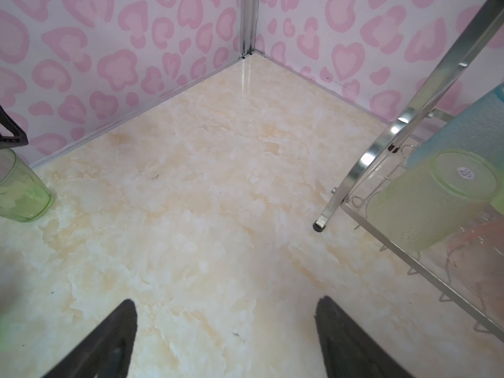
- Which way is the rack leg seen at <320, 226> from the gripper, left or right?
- Right
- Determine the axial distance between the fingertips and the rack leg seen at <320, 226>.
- 19.2 cm
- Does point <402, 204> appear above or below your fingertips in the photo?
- Above
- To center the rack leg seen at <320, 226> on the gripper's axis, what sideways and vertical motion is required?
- Right 14.4 cm and down 9.7 cm
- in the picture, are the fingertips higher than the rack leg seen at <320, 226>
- No
